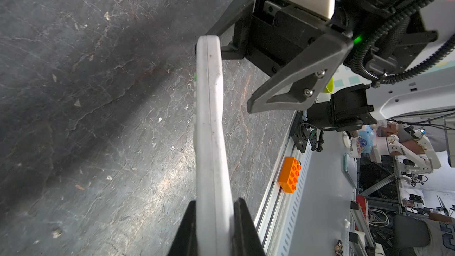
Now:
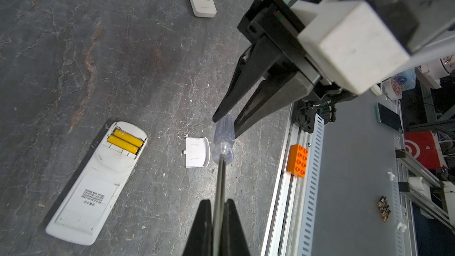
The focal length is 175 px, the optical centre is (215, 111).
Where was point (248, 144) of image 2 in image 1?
[252, 134]
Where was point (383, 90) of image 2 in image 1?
[351, 144]
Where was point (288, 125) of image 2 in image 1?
[286, 137]
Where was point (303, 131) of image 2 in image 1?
[296, 148]
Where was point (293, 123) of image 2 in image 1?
[290, 136]
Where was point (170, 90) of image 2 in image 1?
[195, 30]
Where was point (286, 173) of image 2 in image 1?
[276, 183]
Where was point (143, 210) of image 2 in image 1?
[117, 152]
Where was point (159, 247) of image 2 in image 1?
[122, 216]
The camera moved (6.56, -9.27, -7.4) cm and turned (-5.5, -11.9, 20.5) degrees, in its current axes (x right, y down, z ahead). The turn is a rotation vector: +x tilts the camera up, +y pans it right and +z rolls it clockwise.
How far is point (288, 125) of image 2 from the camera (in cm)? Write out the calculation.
Same point in image 1: (286, 137)
Lens distortion: small
Without the rotation = (286, 137) rotated by (5.5, 11.9, -20.5) degrees = (334, 86)
Parallax in x = 334 − 288 = 46 px
Pixels from centre = 334 − 215 = 119 px
Depth = (focal length × move right − pixels from centre × move ahead) / parallax = (175 × 6.56 − 119 × (-7.4)) / 46 = (1148 − (-880.6)) / 46 = 2028.6 / 46 = 44.1 cm
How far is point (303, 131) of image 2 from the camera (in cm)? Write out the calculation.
Same point in image 1: (296, 148)
Lens distortion: small
Without the rotation = (296, 148) rotated by (5.5, 11.9, -20.5) degrees = (350, 93)
Parallax in x = 350 − 303 = 47 px
Pixels from centre = 350 − 215 = 135 px
Depth = (focal length × move right − pixels from centre × move ahead) / parallax = (175 × 6.56 − 135 × (-7.4)) / 47 = (1148 − (-999)) / 47 = 2147 / 47 = 45.7 cm
